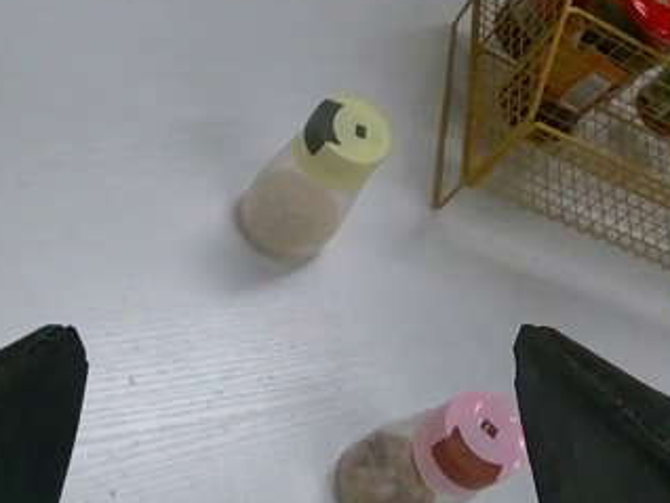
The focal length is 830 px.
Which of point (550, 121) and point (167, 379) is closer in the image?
point (167, 379)

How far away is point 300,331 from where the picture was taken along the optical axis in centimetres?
50.6

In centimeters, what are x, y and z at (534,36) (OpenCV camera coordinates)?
(14.3, -15.4, 59.3)

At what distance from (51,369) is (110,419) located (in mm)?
316

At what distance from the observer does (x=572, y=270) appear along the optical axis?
635 mm

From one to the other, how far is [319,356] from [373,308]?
5.6 centimetres

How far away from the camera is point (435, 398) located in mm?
525

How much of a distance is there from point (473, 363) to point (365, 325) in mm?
81

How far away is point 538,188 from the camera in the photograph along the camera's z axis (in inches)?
26.01

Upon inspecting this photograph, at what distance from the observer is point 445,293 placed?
1.871 feet

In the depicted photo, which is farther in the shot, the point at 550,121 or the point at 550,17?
the point at 550,121

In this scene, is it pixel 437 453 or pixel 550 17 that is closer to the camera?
pixel 437 453

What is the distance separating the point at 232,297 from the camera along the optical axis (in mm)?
497

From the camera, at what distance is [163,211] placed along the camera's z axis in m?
0.505

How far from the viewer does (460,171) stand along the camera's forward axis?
24.90 inches

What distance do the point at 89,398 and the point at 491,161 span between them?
0.973 feet

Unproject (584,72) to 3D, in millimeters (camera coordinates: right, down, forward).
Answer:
(171, -123, 566)

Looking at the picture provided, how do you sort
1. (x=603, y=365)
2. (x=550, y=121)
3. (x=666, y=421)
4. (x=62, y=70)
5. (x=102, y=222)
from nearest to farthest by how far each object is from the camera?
(x=666, y=421) < (x=603, y=365) < (x=102, y=222) < (x=62, y=70) < (x=550, y=121)

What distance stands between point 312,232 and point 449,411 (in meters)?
0.154

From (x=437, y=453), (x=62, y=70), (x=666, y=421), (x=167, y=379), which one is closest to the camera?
(x=666, y=421)

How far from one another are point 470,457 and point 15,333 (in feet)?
0.794

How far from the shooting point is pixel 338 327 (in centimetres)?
52.0

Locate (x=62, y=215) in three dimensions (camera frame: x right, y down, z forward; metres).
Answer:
(-0.158, -0.021, 0.474)
